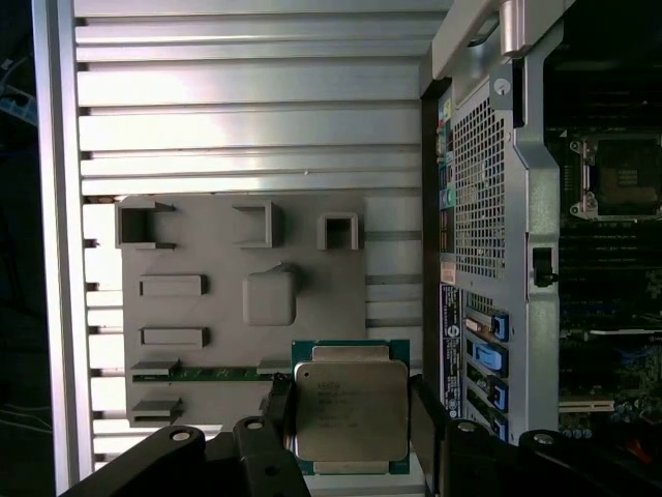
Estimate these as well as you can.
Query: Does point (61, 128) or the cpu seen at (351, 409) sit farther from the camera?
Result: point (61, 128)
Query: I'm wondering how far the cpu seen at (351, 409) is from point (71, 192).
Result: 34.5 centimeters
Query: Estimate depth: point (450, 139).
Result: 32.2 centimeters
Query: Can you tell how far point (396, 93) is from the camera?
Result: 36.7 centimeters
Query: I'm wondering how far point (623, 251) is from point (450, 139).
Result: 18.8 centimeters
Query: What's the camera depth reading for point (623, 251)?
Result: 35.6 centimeters
